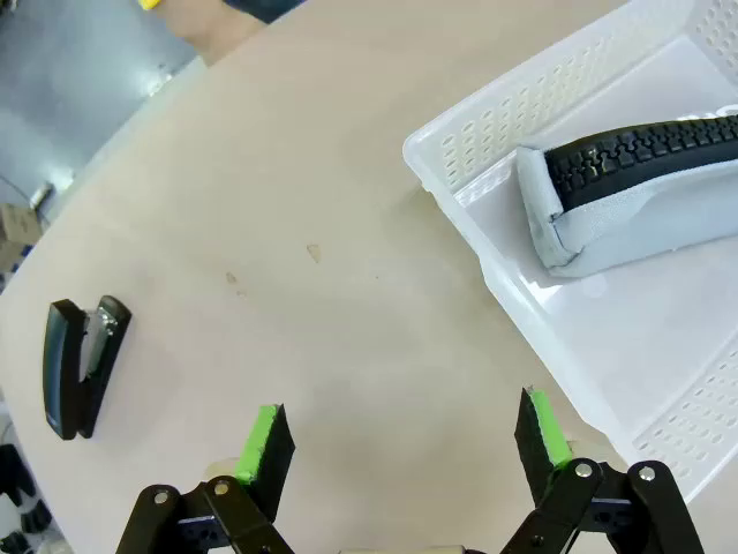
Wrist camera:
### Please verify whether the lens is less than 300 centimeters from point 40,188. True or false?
True

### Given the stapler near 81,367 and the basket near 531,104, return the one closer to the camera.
The basket is closest.

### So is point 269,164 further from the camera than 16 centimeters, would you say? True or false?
True

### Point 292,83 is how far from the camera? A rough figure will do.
I'd estimate 29 centimeters.

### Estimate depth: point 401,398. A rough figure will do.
It's 24 centimeters away.

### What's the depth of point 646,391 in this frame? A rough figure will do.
It's roughly 21 centimeters from the lens.

